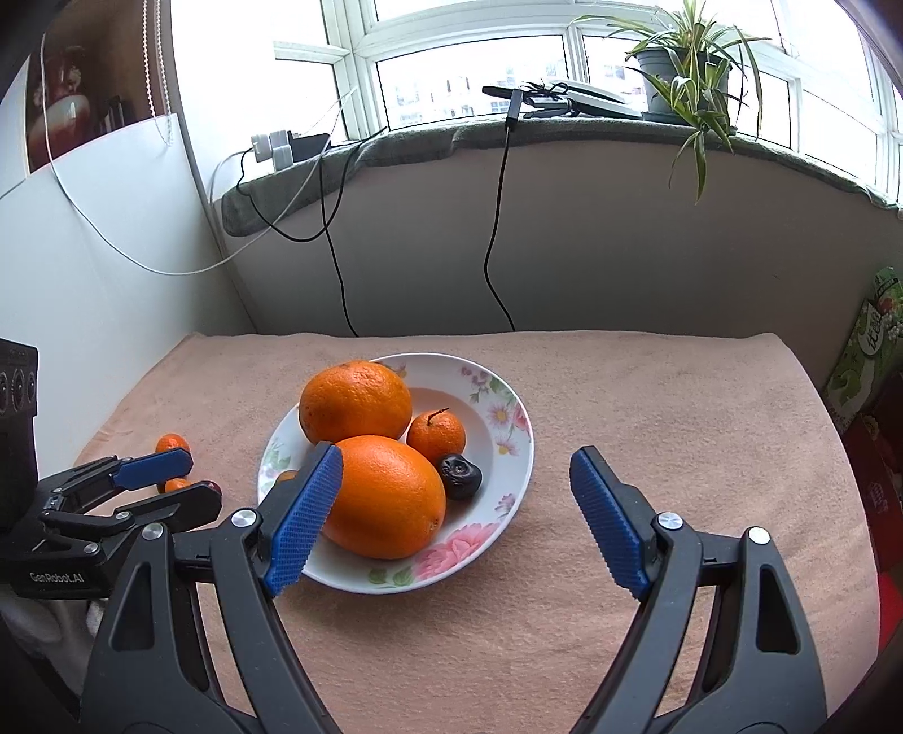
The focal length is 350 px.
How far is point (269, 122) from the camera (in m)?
0.56
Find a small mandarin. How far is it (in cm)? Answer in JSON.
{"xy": [436, 436], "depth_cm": 20.1}
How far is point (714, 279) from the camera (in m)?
0.36
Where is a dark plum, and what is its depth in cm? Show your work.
Position in the image: (461, 476)
Edge pixels: (451, 452), (470, 500)
Size in the image = √((470 − 451)² + (500 − 452)²) = 52 px
Real size ≈ 2.9 cm
Distance from the camera = focal length × real size ÷ size in the image = 350 × 2.9 ÷ 52 = 19.5 cm
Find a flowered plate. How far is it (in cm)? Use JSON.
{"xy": [517, 452], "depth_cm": 18.9}
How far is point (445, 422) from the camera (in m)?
0.21
